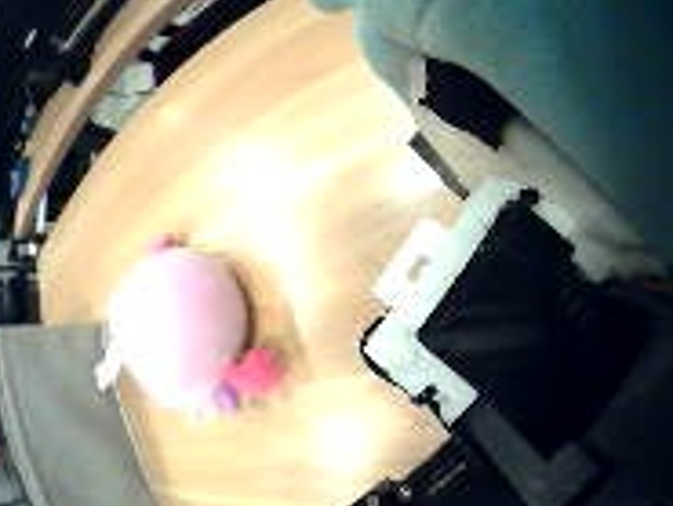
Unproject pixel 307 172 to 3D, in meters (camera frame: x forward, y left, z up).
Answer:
(0.224, 0.022, 0.066)

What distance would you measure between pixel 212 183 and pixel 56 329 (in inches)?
11.52

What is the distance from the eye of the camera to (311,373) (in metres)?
0.20

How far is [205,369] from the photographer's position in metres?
0.16

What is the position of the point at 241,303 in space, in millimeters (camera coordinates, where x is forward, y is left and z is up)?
(196, 71, -37)

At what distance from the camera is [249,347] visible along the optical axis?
0.22 m

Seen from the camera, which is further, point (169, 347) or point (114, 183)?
point (114, 183)

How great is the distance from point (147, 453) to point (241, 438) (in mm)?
197

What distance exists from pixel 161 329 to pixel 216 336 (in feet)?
0.12

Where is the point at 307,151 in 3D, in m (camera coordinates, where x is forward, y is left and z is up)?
(0.227, 0.022, 0.086)

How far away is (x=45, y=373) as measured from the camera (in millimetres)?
194

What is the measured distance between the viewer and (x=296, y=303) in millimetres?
212

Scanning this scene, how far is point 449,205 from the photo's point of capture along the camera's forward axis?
0.608 feet

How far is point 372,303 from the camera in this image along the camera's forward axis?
0.19 m

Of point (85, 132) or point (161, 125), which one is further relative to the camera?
point (85, 132)

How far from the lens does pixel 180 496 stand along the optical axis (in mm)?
224

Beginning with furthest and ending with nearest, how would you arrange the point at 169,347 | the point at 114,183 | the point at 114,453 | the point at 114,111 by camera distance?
the point at 114,111
the point at 114,183
the point at 114,453
the point at 169,347

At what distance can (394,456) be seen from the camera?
0.549 ft

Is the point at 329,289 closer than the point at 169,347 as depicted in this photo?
No

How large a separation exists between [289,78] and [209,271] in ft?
0.65

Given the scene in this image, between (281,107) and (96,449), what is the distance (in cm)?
45.6

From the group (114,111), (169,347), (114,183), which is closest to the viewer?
(169,347)

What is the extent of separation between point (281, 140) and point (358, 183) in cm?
8.4
